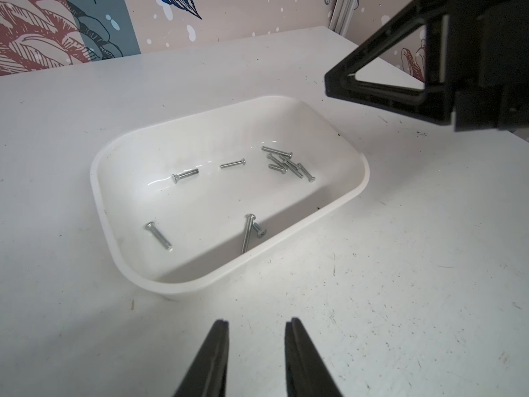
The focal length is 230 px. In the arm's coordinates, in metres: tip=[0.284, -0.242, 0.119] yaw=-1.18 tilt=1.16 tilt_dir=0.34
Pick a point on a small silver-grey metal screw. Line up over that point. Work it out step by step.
Small silver-grey metal screw: at (150, 227)
Going straight down, the gripper lands at: (242, 359)
Offset right in the picture ≈ -0.098 m
Offset up in the picture ≈ 0.103 m
Picture right, in the arm's axes = (cos(yaw), sin(yaw)) = (cos(-1.18), sin(-1.18)) = (0.381, -0.925)
Picture up, in the arm's axes = (-sin(yaw), cos(yaw)) = (0.925, 0.381)
Move = offset right * picture right + offset up * picture up = -0.098 * (0.381, -0.925) + 0.103 * (0.925, 0.381) = (0.058, 0.130) m
Target = tip + move = (0.284, -0.242) + (0.058, 0.130) = (0.342, -0.112) m
Length of the move = sqrt(0.058^2 + 0.130^2) = 0.142 m
Already lined up (within 0.02 m)? 0.142 >= 0.02, so no
